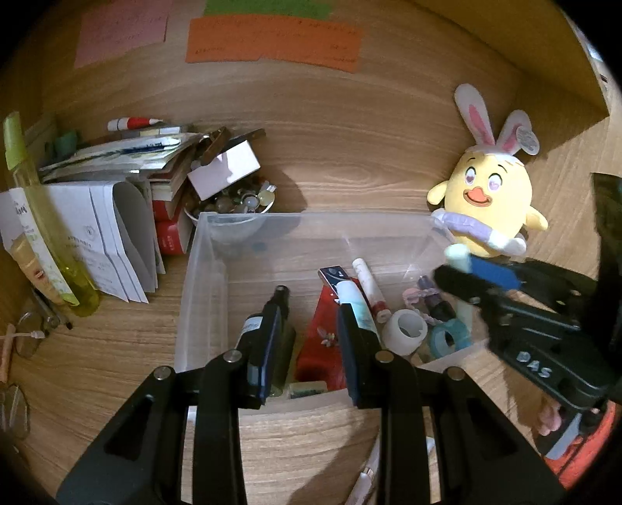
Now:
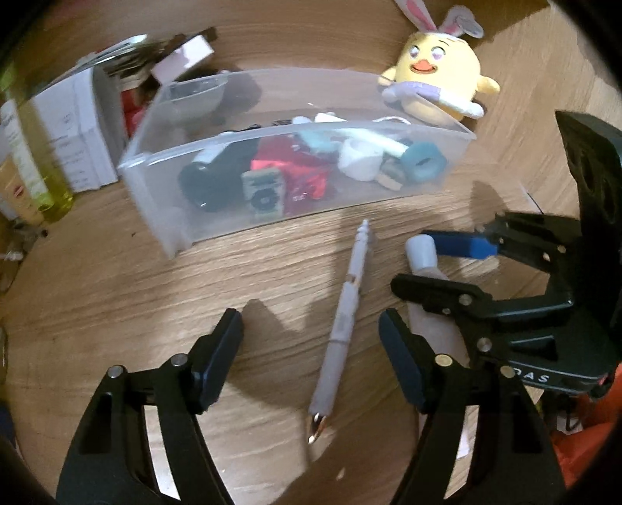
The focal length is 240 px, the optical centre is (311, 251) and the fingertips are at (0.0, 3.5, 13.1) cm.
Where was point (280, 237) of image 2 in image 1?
[315, 426]
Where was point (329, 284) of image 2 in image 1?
[352, 470]
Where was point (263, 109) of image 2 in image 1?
[307, 235]
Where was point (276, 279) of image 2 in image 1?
[308, 463]
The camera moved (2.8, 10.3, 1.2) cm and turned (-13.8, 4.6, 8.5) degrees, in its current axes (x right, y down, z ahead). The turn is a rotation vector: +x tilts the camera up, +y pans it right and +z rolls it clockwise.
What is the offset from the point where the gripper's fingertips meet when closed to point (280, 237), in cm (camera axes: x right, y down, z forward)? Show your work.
Match in image 1: (315, 426)
Lens distortion: too large to triangulate
Depth ≈ 16.3 cm
Right of the camera = (x - centre x) * depth / focal length = (280 - 311) * 16.3 / 240 = -2.1 cm
Down from the camera = (y - centre y) * depth / focal length = (237 - 251) * 16.3 / 240 = -1.0 cm
Offset = (right, down, depth) - fingertips = (-2.1, -1.0, 16.3) - (0.0, 3.5, 13.1) = (-2.1, -4.5, 3.2) cm
Would the fingertips close on that exact spot? no
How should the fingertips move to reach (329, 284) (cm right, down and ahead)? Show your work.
Match in image 1: (352, 470)
Lens distortion: too large to triangulate
Depth ≈ 14.5 cm
Right of the camera = (x - centre x) * depth / focal length = (329 - 311) * 14.5 / 240 = 1.1 cm
Down from the camera = (y - centre y) * depth / focal length = (284 - 251) * 14.5 / 240 = 2.0 cm
Offset = (right, down, depth) - fingertips = (1.1, 2.0, 14.5) - (0.0, 3.5, 13.1) = (1.1, -1.5, 1.4) cm
Would the fingertips close on that exact spot? no
